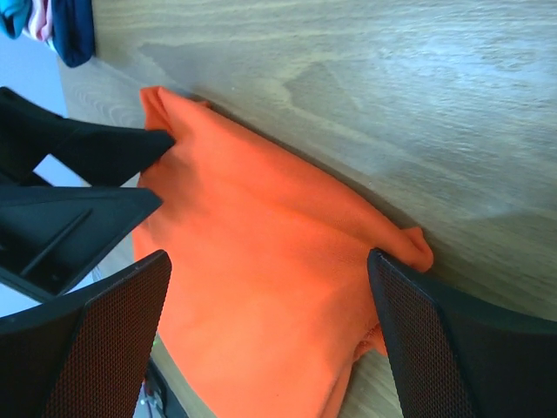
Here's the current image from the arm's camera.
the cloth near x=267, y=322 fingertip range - 6.7 centimeters
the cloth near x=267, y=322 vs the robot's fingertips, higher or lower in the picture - lower
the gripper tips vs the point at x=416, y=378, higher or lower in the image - higher
